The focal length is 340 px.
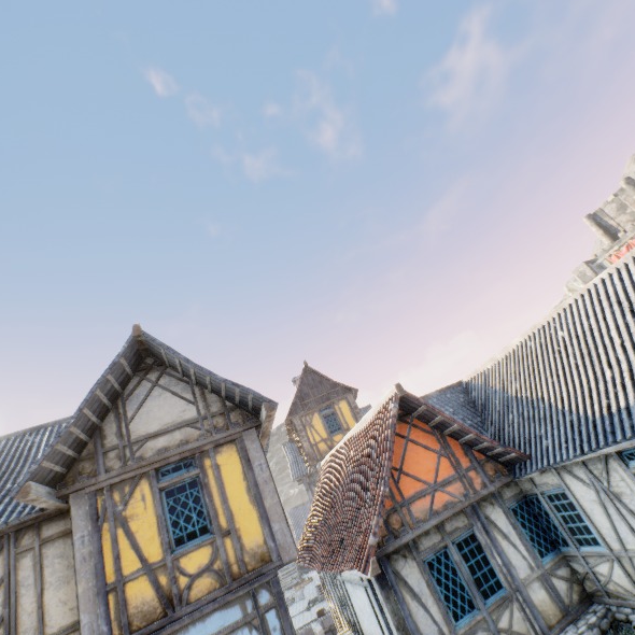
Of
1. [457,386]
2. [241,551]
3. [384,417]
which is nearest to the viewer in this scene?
[241,551]

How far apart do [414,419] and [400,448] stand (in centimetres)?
90

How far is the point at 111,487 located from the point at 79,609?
2.14 m

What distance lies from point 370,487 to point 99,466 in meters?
6.09

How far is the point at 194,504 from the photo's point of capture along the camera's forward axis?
7.54m

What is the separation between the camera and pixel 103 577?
653 cm

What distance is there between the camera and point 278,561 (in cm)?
718

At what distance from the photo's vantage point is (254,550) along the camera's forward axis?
726 cm

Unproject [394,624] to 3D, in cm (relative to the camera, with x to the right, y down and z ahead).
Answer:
(156, 627, 677)

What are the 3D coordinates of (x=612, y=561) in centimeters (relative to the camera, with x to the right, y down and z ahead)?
(625, 519, 706)

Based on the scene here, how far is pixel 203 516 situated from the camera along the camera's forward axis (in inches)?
293

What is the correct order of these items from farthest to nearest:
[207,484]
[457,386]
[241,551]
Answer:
[457,386], [207,484], [241,551]

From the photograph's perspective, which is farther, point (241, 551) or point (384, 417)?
point (384, 417)

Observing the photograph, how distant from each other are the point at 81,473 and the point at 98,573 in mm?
2008

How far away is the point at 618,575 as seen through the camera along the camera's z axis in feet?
23.1

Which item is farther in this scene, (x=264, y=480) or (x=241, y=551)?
(x=264, y=480)

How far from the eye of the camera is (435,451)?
8.41m

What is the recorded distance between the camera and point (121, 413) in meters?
8.28

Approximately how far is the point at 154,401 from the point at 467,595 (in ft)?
27.7

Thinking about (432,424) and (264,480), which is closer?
(264,480)

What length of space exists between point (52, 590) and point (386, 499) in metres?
7.21

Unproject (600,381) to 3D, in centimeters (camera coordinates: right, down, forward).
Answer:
(589, 137, 708)

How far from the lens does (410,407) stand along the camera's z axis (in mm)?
8686
